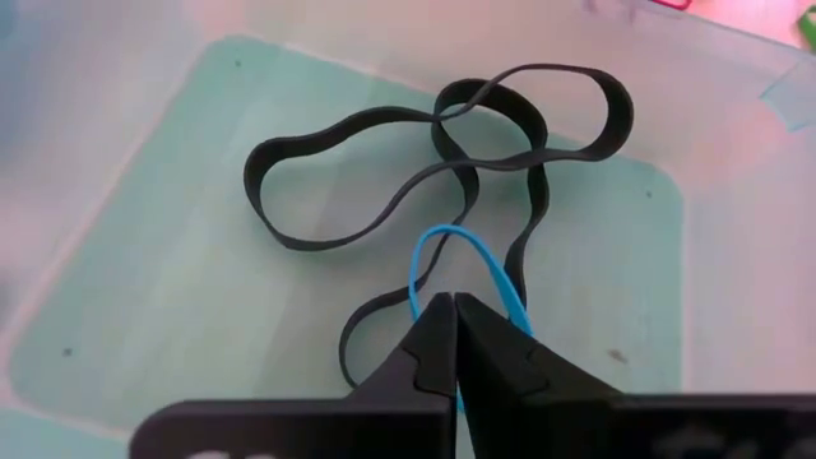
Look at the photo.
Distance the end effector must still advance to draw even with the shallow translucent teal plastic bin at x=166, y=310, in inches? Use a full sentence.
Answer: For the fingertips to be even with the shallow translucent teal plastic bin, the arm must advance 1.1 in.
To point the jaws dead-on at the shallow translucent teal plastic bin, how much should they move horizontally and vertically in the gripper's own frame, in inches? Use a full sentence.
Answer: Relative to where the gripper currently aims, the shallow translucent teal plastic bin lies 3.8 in to the left and 0.7 in down.
